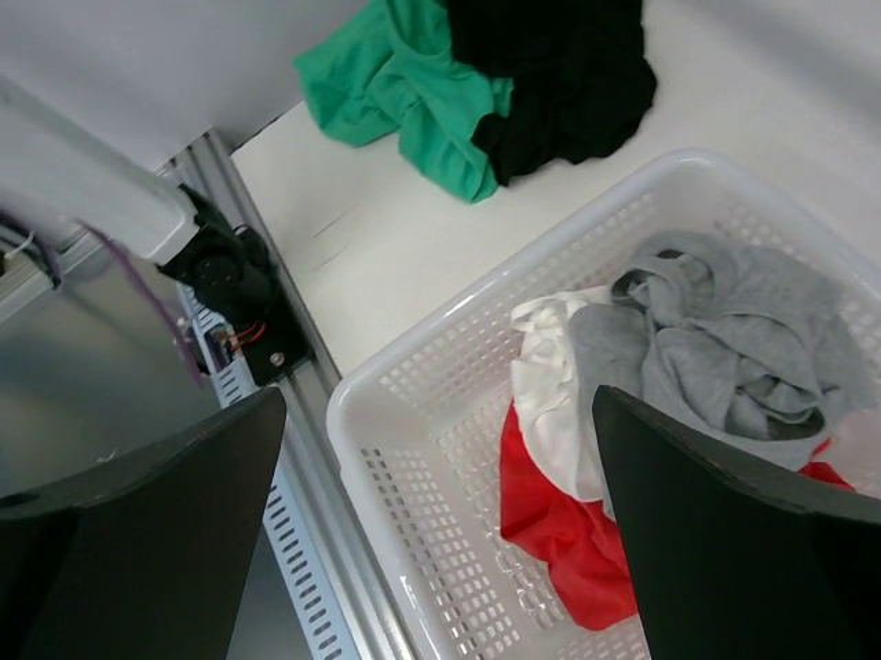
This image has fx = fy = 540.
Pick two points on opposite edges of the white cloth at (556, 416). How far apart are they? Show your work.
Real size: about 13.5 cm
Endpoints: (554, 485), (561, 294)
Apparent size = sqrt((561 - 554)^2 + (485 - 294)^2) = 191 px
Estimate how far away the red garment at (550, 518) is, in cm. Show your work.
Real size: about 14.4 cm
Endpoints: (500, 459), (632, 613)
Apparent size = sqrt((632 - 500)^2 + (613 - 459)^2) = 203 px
Distance = focal length * real size / apparent size = 540 * 14.4 / 203 = 38.3 cm
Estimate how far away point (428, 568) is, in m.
0.36
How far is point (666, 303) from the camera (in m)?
0.32
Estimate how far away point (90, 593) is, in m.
0.07
